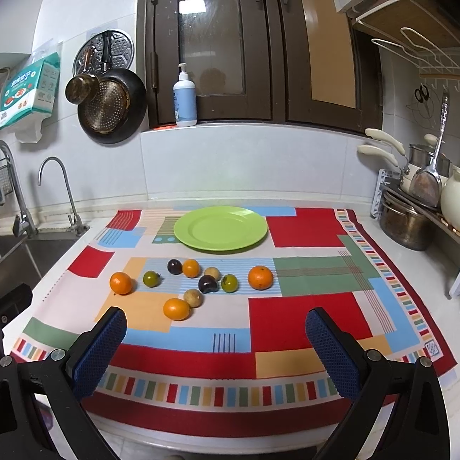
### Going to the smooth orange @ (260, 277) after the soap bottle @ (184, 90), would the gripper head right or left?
Right

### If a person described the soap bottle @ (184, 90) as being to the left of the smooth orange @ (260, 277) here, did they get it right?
Yes

